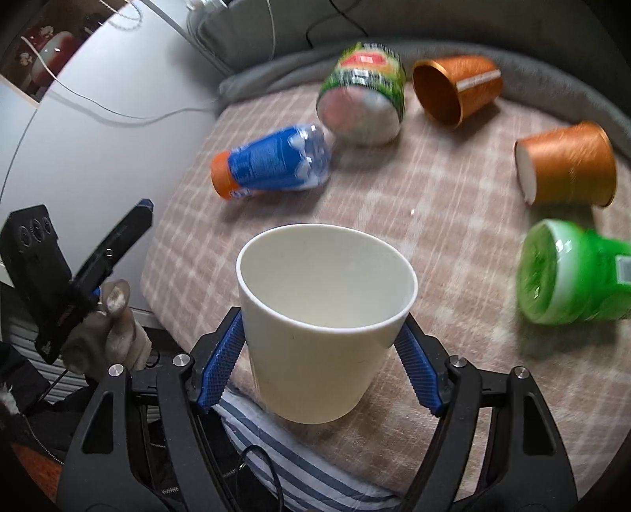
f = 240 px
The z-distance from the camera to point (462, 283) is 14.9 cm.
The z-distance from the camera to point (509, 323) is 12.2 cm.
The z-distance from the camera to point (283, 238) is 12.0 cm.
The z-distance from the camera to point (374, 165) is 21.7 cm.
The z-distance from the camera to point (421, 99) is 19.8 cm.
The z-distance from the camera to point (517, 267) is 13.2 cm.
